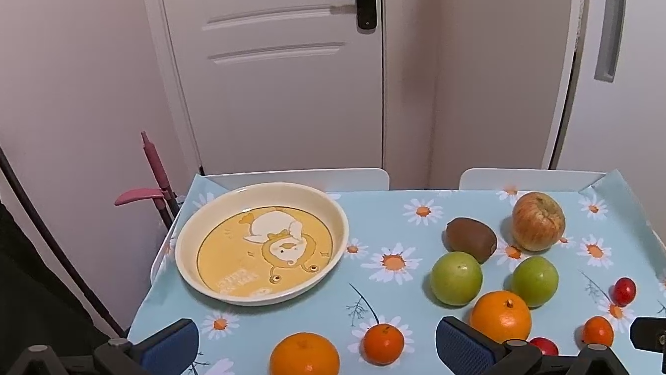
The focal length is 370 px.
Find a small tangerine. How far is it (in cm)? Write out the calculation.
Position in the image: (382, 342)
Edge pixels: (372, 364), (392, 325)
Apparent span = √((392 − 372)² + (364 − 325)²) = 44 px
Real span ≈ 3.9 cm
Distance from the camera = focal length × real span ÷ apparent span = 370 × 3.9 ÷ 44 = 32.8 cm
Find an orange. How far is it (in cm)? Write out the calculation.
Position in the image: (304, 364)
Edge pixels: (269, 365), (339, 365)
Apparent span = 339 − 269 = 70 px
Real span ≈ 5.7 cm
Distance from the camera = focal length × real span ÷ apparent span = 370 × 5.7 ÷ 70 = 30.1 cm
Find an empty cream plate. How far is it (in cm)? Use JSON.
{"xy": [262, 243], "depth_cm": 44.9}
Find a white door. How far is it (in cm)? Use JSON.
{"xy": [272, 32], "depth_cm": 113.0}
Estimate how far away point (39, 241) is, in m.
0.669
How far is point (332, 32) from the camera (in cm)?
112.3
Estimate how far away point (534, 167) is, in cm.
58.3
